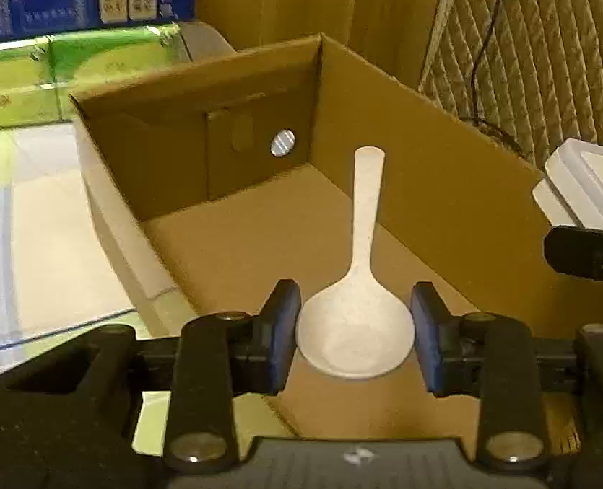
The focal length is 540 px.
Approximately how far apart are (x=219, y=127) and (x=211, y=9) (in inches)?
15.55

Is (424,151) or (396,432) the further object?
(424,151)

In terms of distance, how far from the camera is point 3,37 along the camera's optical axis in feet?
1.407

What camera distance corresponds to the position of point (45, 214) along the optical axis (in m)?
0.422

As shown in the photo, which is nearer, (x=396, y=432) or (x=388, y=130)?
(x=396, y=432)

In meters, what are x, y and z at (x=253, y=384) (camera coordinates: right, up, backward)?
(-0.010, -0.028, -0.107)

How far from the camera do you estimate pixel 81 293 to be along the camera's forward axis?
0.371 metres

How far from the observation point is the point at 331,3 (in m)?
0.803

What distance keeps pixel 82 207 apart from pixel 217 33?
1.190 ft

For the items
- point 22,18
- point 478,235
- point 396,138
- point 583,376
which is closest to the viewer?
point 583,376

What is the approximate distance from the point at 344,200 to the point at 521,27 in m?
0.469

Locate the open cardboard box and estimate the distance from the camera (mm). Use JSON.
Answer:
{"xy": [441, 137], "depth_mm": 349}

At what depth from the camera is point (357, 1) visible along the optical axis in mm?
827

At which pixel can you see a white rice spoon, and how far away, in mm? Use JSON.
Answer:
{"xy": [358, 288], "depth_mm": 149}

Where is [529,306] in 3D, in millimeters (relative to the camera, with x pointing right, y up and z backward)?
(153, -46, -343)

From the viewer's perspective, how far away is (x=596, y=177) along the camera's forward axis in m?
0.189

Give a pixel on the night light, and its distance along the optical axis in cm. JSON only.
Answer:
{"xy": [600, 187], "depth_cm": 18.7}

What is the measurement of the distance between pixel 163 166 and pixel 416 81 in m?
0.764

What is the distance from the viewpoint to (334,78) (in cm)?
41.9

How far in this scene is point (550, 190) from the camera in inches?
8.13
